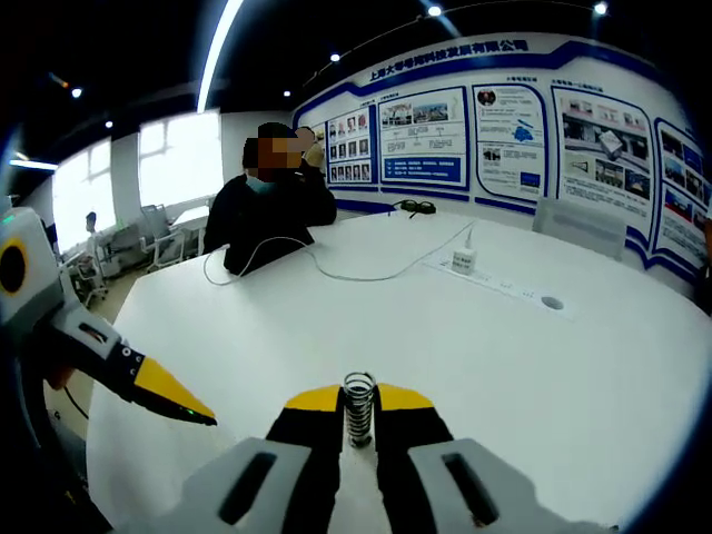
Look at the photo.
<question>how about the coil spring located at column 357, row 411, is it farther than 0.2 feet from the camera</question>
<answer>yes</answer>
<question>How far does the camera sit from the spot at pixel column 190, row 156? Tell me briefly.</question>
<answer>Around 10.0 feet.</answer>
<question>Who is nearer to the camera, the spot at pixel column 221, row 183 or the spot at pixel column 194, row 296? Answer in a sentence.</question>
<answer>The spot at pixel column 194, row 296 is in front.</answer>
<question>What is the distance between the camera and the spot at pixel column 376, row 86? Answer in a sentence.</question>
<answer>The depth is 7.4 feet.</answer>
